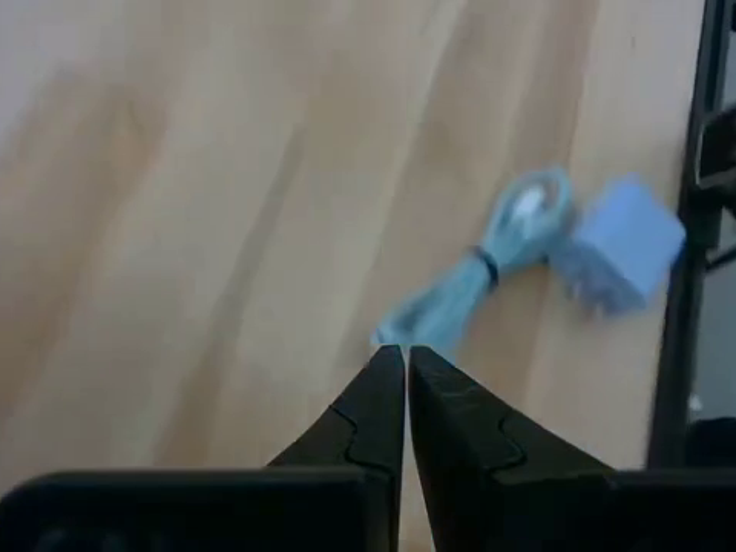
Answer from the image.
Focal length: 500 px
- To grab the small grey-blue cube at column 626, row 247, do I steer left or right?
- Relative to the end effector, the small grey-blue cube at column 626, row 247 falls on the right.
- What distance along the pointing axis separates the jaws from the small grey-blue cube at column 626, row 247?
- Depth-wise, along the approach, the small grey-blue cube at column 626, row 247 lies in front of the fingers by 101 mm.
